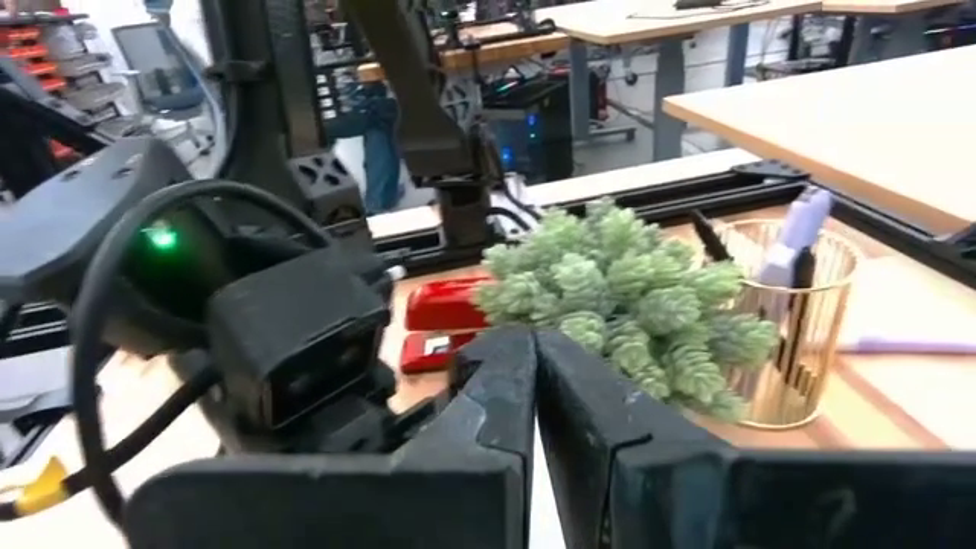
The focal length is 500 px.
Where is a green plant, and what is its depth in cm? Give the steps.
Position in the image: (604, 281)
Edges: (512, 244), (766, 359)
Apparent size = sqrt((766 - 512)^2 + (359 - 244)^2) = 279 px
Actual size ≈ 13.0 cm
Distance from the camera = focal length * actual size / apparent size = 500 * 13.0 / 279 = 23.3 cm
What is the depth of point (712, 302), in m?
0.23
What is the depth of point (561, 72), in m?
2.47
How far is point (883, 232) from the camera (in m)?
0.44
